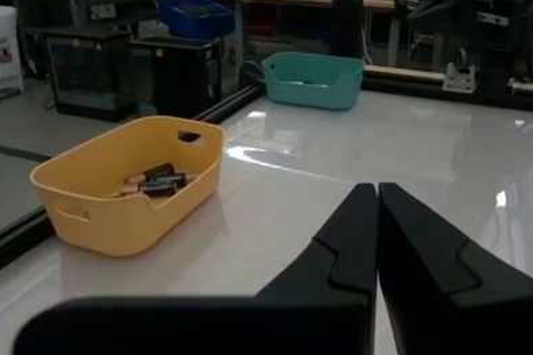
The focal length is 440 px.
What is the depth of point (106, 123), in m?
2.750
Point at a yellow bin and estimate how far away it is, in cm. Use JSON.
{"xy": [114, 226], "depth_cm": 32.4}
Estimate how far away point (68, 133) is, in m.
2.561
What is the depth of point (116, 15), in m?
3.663
